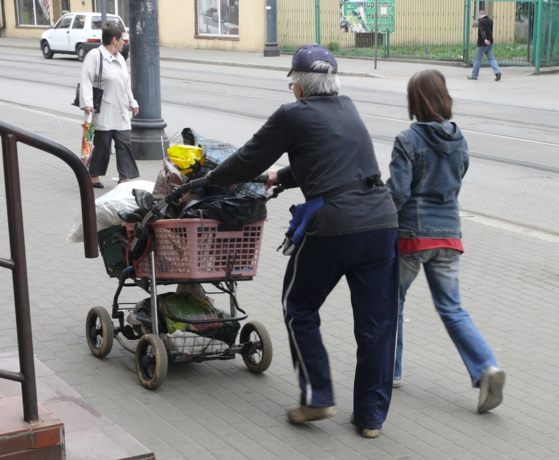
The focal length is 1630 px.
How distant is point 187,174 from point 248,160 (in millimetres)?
1110

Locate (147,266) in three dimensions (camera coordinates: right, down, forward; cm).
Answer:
(-72, 20, 889)

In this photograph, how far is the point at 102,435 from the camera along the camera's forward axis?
6781 millimetres

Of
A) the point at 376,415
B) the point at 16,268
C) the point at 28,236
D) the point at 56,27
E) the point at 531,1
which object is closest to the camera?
the point at 16,268

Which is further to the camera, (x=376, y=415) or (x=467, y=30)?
(x=467, y=30)

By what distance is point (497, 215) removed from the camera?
17594mm

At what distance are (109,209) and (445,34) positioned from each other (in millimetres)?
54502

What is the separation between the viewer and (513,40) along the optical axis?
62562 mm

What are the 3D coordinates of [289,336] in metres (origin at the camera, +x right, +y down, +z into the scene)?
(0.05, 0.51, 7.77)

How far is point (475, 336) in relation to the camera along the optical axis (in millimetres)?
8398

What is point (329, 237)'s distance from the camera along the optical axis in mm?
7340

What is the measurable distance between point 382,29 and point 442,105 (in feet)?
169

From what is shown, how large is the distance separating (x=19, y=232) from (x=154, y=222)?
2.81 metres

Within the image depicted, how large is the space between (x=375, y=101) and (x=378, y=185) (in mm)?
29284

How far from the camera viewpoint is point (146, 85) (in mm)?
22000

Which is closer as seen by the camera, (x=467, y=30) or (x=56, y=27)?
(x=467, y=30)

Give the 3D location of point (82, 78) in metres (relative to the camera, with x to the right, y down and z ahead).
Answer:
(-2.14, -1.65, 17.66)

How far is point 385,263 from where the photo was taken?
7.58 m

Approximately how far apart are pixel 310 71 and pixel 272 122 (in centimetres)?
29

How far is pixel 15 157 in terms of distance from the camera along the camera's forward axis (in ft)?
18.9

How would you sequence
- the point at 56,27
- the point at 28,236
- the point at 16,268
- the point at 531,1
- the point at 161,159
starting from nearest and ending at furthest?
1. the point at 16,268
2. the point at 28,236
3. the point at 161,159
4. the point at 531,1
5. the point at 56,27

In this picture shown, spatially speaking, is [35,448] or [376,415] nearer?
[35,448]

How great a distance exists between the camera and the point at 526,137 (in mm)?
27375
